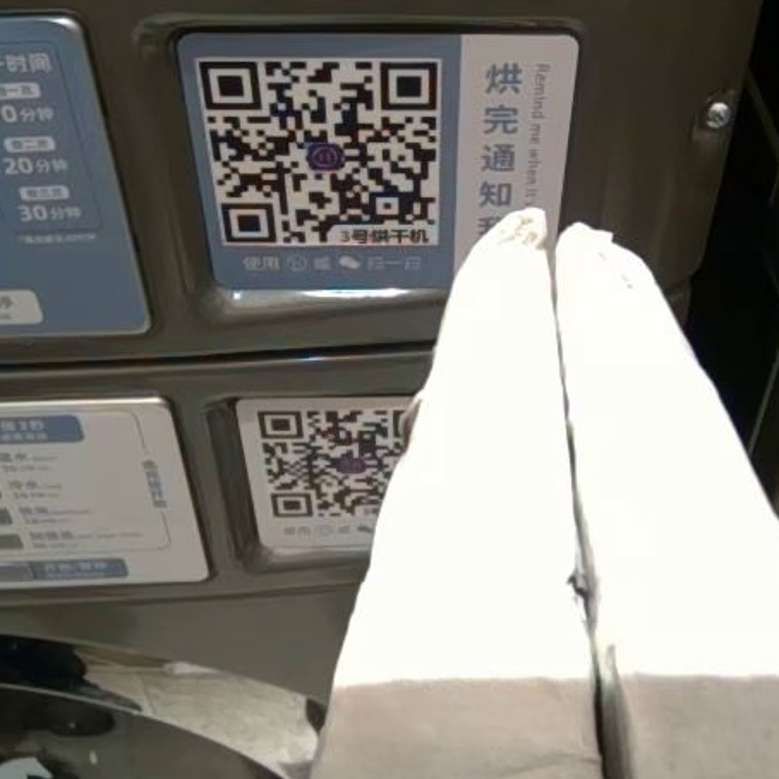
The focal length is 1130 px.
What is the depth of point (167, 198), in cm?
30.6
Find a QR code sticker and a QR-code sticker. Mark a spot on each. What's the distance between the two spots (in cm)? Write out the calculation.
QR code sticker: at (320, 126), depth ≈ 29.4 cm
QR-code sticker: at (320, 443), depth ≈ 38.5 cm
Offset across the image ≈ 9.2 cm
Depth offset = 38.5 - 29.4 = 9.1 cm
Total distance = √(offset across the image² + depth offset²) = √(9.2² + 9.1²) = 12.9 cm
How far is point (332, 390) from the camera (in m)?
0.365
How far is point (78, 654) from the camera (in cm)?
51.3
